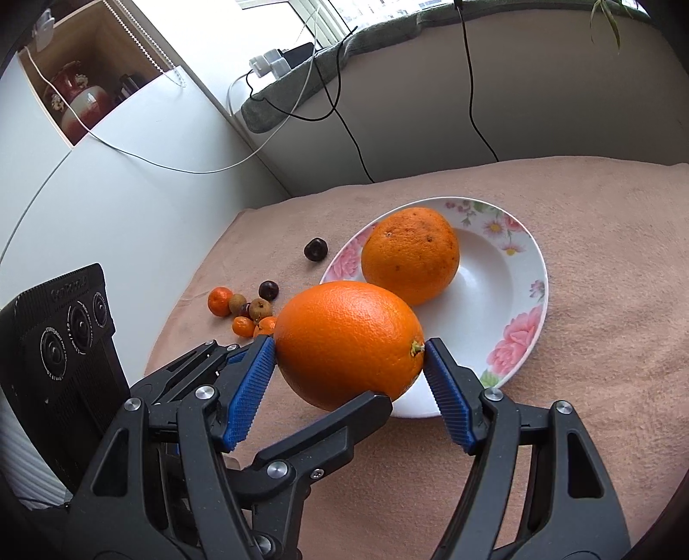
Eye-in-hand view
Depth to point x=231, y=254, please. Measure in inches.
18.0 in
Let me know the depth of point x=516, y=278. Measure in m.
0.152 m
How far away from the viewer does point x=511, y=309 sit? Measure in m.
0.145 m
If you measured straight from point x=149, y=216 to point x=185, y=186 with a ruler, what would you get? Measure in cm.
10.2 cm
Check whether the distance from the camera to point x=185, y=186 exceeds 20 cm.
yes
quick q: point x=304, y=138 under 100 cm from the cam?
yes
